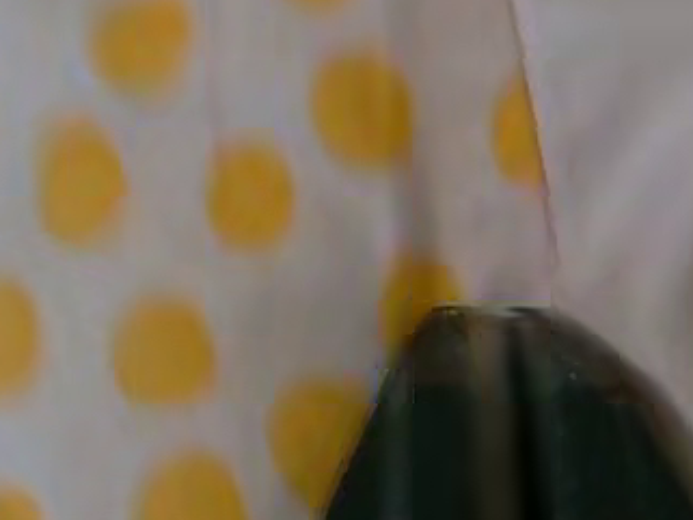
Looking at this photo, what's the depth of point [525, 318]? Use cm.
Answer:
Somewhere near 8.9 centimeters.
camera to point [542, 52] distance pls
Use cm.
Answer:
Close to 10.2 centimeters.
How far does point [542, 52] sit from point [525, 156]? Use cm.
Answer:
About 1.3 centimeters apart.
